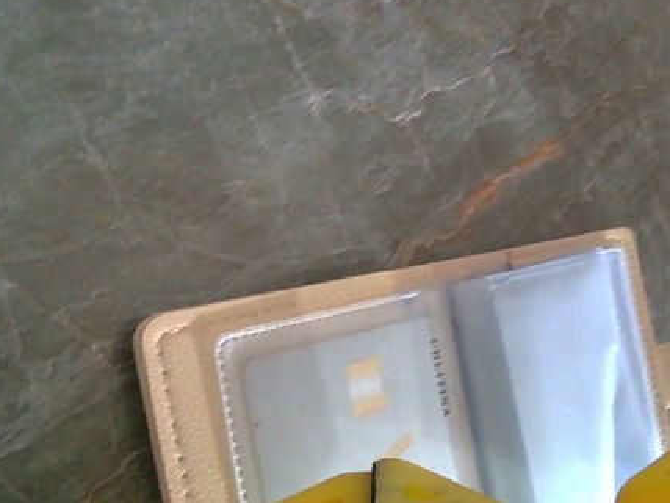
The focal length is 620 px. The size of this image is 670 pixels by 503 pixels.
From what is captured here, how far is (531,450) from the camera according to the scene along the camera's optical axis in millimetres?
154

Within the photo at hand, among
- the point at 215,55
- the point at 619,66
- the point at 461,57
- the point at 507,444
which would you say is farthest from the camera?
the point at 619,66

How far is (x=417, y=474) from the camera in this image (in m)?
0.084

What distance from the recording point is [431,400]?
0.138 m

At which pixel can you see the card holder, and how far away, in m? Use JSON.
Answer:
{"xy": [182, 392], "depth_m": 0.110}

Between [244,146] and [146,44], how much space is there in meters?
0.026

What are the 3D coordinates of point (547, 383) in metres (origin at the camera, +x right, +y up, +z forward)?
(0.057, -0.035, 0.161)

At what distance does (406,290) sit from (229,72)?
0.061 meters

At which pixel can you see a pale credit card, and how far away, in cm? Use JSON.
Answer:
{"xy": [338, 392], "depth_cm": 12.5}

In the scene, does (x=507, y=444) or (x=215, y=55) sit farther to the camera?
(x=507, y=444)

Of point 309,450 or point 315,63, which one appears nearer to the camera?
point 309,450

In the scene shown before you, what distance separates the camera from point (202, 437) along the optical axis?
0.361ft

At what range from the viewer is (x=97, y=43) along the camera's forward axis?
115mm

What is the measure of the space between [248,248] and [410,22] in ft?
0.259

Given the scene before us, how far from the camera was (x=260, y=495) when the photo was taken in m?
0.112

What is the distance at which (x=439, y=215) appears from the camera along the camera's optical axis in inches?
6.17

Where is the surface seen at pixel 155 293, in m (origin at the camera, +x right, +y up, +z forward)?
(-0.032, -0.008, 0.114)

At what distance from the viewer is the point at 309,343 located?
12.4 centimetres
